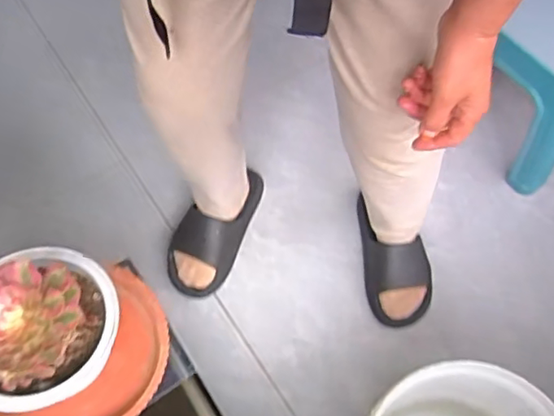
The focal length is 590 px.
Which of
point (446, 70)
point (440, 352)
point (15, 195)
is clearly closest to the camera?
point (446, 70)

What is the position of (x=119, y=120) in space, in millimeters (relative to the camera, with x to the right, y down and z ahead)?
(-330, -185, 1265)

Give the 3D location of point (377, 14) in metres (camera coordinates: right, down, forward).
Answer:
(0.102, -0.195, 0.583)

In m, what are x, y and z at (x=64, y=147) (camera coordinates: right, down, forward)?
(-0.438, -0.126, 1.248)

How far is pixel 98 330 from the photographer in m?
0.697

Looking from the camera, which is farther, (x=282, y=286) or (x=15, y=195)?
(x=15, y=195)

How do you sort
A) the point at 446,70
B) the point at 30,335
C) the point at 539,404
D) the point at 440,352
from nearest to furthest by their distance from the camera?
1. the point at 446,70
2. the point at 30,335
3. the point at 539,404
4. the point at 440,352

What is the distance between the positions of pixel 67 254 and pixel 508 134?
86.9 centimetres

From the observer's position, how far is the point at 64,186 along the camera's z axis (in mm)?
1211

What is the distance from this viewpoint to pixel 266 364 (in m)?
0.992

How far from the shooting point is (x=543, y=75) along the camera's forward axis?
1036mm

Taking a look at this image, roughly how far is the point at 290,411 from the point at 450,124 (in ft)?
1.860

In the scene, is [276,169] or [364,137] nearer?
[364,137]

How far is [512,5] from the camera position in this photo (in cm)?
48.4

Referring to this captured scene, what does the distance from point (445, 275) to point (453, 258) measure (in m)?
0.046

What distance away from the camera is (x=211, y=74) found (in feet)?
2.203

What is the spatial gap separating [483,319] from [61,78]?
0.995 m

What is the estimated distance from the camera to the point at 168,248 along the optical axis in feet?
3.585

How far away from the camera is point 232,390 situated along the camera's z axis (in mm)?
968

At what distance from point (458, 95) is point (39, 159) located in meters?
0.953

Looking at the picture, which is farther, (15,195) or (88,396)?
(15,195)

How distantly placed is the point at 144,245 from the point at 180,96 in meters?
0.507

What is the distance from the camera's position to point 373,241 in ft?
3.500
